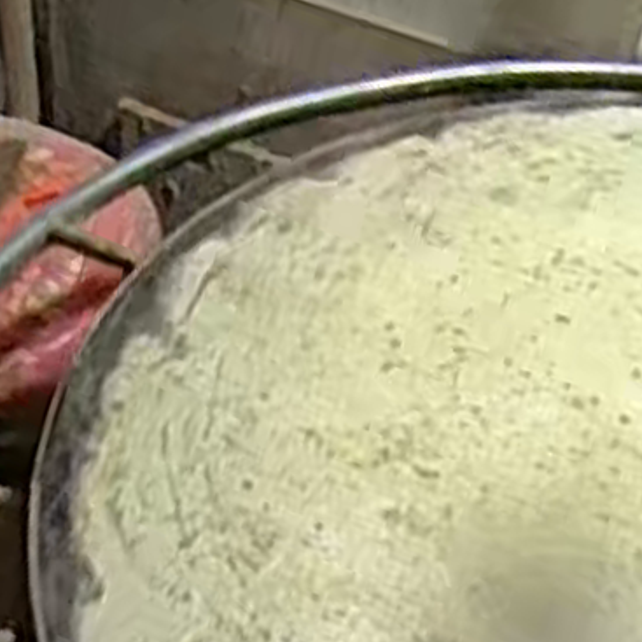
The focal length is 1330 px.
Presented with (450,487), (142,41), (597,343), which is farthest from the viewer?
(142,41)

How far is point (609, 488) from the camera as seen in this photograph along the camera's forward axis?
61.5cm

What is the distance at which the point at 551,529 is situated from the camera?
0.59 metres

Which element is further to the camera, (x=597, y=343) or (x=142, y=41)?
(x=142, y=41)

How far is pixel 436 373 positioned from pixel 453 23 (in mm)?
617

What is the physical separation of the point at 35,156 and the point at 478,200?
40.1cm

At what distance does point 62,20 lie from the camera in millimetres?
1409

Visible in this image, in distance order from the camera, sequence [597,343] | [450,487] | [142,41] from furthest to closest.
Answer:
[142,41] → [597,343] → [450,487]

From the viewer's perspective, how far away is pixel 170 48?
1.38 m

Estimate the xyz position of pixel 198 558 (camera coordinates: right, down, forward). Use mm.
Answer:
(-53, 104, 571)

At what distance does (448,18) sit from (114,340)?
644 millimetres

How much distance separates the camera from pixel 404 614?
1.819 feet

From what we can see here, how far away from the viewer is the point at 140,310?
2.276 ft

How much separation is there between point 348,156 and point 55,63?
28.03 inches

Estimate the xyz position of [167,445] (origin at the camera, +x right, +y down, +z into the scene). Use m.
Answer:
(-0.073, 0.059, 0.621)

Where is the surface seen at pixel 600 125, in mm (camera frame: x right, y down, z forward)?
(167, -116, 836)

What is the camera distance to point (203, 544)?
577 millimetres

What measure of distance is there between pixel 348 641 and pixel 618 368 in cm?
22.0

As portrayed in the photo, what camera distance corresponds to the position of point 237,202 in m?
0.77

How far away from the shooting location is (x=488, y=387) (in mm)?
661

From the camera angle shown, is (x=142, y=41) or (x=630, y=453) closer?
(x=630, y=453)

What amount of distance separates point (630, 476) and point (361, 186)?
25.0 cm
